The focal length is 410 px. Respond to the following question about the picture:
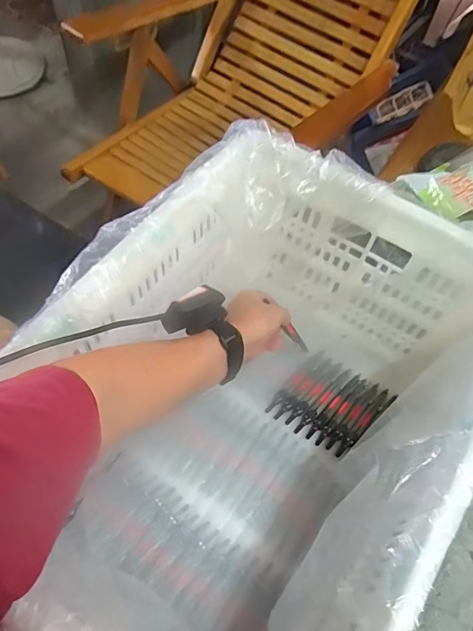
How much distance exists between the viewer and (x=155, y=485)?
475 mm

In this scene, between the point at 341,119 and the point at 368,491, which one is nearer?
the point at 368,491

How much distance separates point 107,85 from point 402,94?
898 mm

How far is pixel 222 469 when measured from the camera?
50.0cm

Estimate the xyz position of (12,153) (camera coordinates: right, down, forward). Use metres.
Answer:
(-0.809, -0.525, 1.674)

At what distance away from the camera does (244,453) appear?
1.694 feet

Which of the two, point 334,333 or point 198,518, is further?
point 334,333

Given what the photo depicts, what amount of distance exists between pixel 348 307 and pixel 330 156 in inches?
7.03

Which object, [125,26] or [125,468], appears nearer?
[125,468]

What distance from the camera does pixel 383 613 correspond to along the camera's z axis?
0.746 ft

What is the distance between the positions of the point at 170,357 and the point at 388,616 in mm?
253

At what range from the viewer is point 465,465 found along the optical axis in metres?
0.289

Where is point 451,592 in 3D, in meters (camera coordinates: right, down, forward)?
(0.186, 0.240, 0.310)

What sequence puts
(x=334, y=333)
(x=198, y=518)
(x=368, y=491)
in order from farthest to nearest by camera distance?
(x=334, y=333) > (x=198, y=518) > (x=368, y=491)

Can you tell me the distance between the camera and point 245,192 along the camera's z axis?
0.491 metres

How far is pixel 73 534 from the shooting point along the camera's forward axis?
16.51 inches

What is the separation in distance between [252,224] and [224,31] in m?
0.994

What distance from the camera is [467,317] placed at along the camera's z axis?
0.474m

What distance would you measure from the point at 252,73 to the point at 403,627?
4.360 feet

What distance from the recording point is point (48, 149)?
1.651 m

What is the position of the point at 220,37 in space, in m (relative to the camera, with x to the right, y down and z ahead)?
(-0.045, -0.658, 1.300)

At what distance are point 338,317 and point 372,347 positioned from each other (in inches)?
2.44

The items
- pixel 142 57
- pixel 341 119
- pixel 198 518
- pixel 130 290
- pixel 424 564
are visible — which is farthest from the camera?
pixel 142 57
